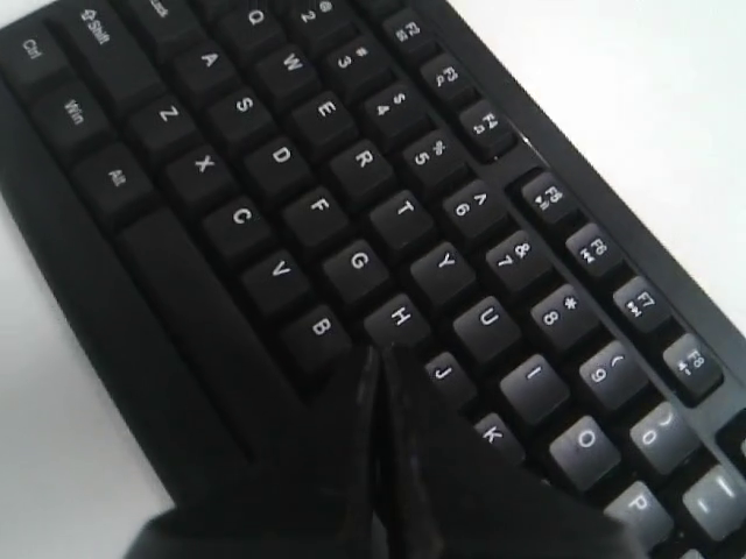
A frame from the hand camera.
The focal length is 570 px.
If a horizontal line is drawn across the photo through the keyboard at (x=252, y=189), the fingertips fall below it.
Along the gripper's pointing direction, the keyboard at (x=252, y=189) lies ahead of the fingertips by 57 mm.
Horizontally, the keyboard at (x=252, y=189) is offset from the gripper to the left.
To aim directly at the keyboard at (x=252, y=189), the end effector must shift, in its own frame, up.
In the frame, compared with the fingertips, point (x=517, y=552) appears lower.
